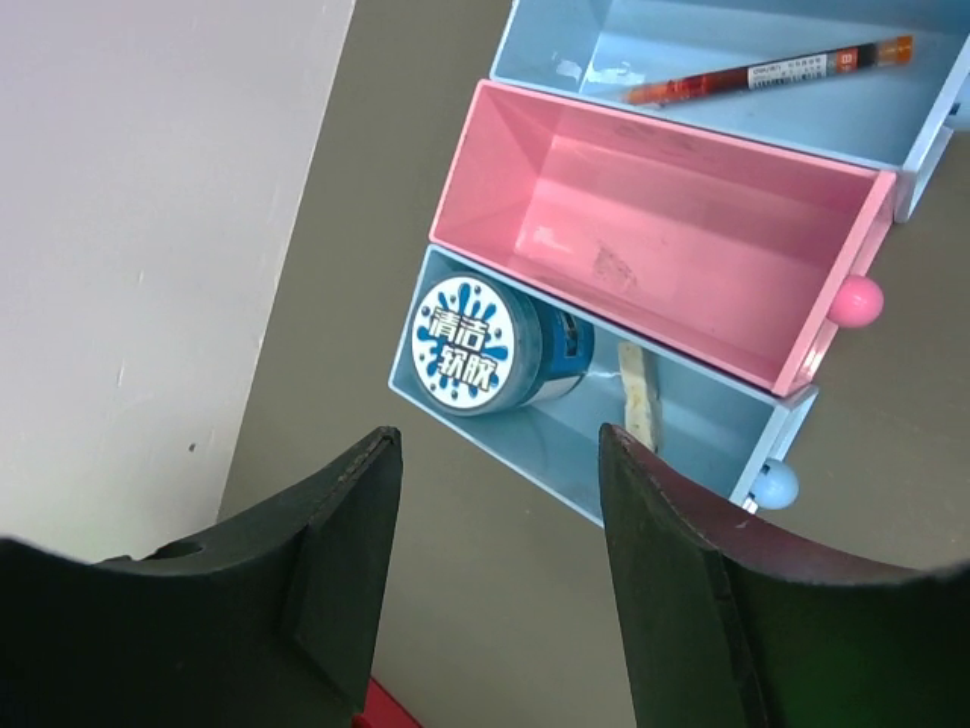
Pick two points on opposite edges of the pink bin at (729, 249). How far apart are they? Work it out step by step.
True size ≈ 18.1 cm
Edges: (443, 194), (882, 294)
Size in the image = √((882 − 443)² + (294 − 194)²) = 450 px
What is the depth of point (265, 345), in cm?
45.9
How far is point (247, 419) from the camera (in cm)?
47.4
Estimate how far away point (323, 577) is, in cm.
8.7
